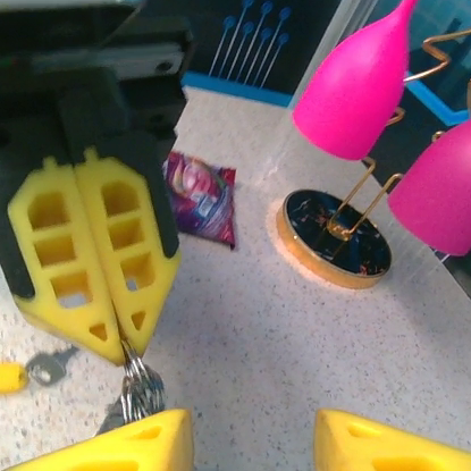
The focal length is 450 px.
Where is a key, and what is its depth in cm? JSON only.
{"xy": [47, 367], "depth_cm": 31.0}
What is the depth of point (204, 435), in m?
0.33
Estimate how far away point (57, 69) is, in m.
0.13
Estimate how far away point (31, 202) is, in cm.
12.0
